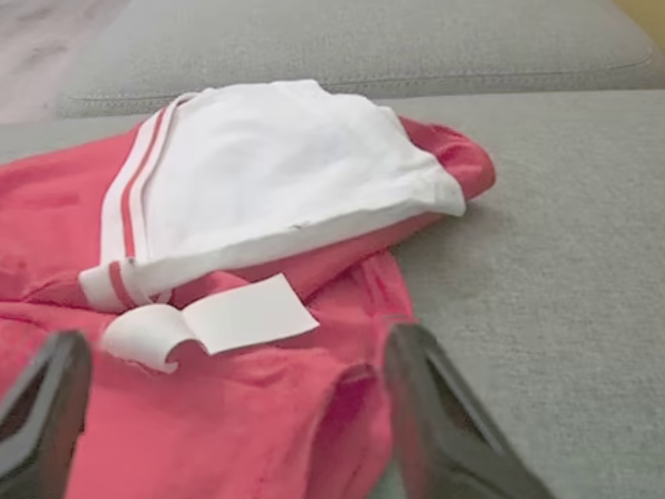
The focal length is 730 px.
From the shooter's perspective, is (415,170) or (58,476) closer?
(58,476)

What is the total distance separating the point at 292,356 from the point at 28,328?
88mm

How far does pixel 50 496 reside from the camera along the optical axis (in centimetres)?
8.3

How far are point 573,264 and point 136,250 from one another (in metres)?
0.152

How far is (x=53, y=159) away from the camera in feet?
0.969

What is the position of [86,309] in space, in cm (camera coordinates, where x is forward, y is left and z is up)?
(22.5, 7.9, -1.9)

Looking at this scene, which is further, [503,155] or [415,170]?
[503,155]

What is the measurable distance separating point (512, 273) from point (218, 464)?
0.133 meters

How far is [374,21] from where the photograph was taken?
659 mm

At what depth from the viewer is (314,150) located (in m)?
0.272

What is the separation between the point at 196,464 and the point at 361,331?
2.63 inches

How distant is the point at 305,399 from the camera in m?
0.181

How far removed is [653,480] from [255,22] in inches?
22.54

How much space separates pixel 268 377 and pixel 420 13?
0.542 metres

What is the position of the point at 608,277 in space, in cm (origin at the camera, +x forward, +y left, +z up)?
(26.1, -9.2, -1.0)

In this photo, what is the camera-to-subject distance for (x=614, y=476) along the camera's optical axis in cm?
19.3

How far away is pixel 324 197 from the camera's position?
254 mm

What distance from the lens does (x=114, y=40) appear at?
70.0 cm

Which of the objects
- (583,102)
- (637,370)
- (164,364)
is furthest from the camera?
(583,102)

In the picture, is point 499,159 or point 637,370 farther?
point 499,159

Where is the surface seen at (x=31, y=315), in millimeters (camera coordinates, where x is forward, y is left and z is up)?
(221, 96, -21)

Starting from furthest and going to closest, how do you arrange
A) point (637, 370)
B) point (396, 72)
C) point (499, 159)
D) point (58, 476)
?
point (396, 72) > point (499, 159) > point (637, 370) > point (58, 476)

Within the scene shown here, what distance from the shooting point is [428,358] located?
0.332ft
